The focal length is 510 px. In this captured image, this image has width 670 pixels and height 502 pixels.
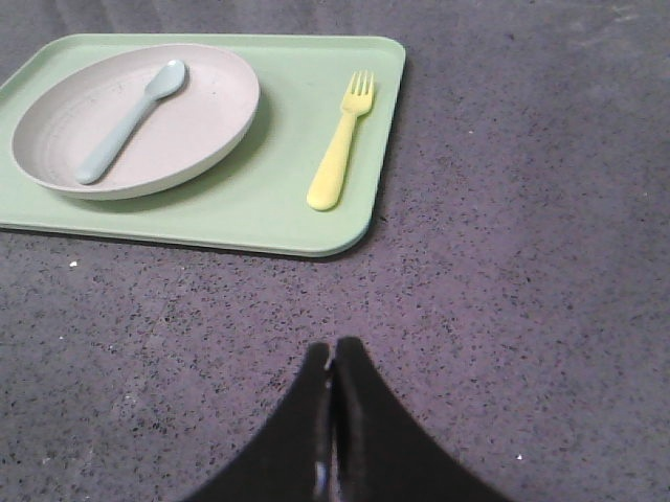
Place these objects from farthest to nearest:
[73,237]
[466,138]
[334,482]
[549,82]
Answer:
[549,82], [466,138], [73,237], [334,482]

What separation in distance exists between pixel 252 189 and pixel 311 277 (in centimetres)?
9.4

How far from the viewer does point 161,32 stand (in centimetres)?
55.7

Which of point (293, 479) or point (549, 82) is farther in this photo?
point (549, 82)

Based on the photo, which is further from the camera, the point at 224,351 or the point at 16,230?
the point at 16,230

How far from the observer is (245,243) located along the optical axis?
0.33 meters

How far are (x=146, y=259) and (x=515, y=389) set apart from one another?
23.9 cm

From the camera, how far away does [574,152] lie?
37.2 cm

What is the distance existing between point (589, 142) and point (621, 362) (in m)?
0.18

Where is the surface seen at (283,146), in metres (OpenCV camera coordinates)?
(-0.039, -0.073, 0.408)

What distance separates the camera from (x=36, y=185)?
403 millimetres

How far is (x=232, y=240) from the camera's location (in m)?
0.34

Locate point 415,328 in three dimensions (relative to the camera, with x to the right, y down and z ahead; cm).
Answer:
(4.7, 5.1, 28.9)

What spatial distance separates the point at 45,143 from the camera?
417mm

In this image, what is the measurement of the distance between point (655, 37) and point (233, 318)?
1.447 feet

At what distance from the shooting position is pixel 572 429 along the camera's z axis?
0.25 metres

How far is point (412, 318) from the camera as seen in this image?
294 millimetres

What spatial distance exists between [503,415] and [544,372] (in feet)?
0.11

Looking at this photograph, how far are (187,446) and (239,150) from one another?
231 millimetres

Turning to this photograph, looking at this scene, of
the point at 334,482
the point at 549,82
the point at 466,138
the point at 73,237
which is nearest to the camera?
the point at 334,482

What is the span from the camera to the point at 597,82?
1.396ft

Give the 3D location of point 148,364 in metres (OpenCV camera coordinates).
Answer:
(-0.103, 0.071, 0.291)

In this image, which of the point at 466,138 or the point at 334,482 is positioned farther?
the point at 466,138
